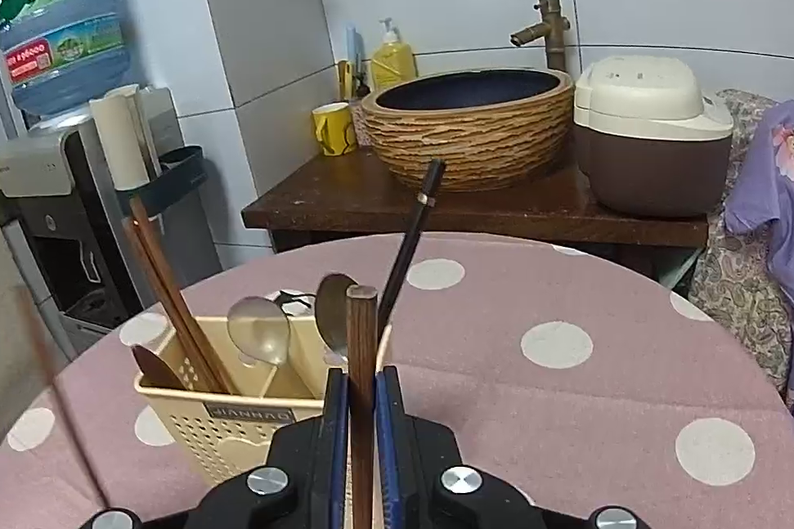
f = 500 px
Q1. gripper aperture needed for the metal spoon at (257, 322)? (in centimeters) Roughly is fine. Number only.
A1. 4

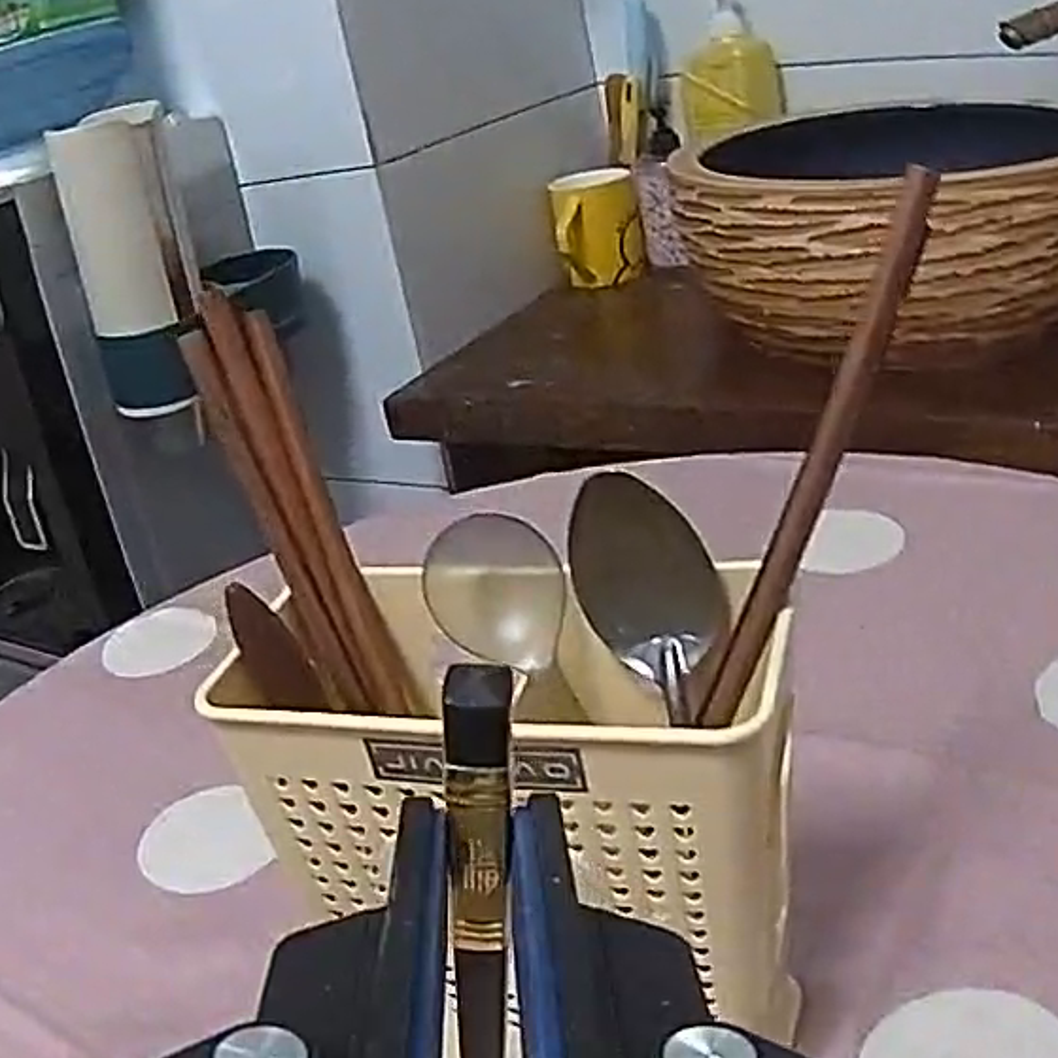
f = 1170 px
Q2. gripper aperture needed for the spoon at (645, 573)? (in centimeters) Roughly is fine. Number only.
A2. 5

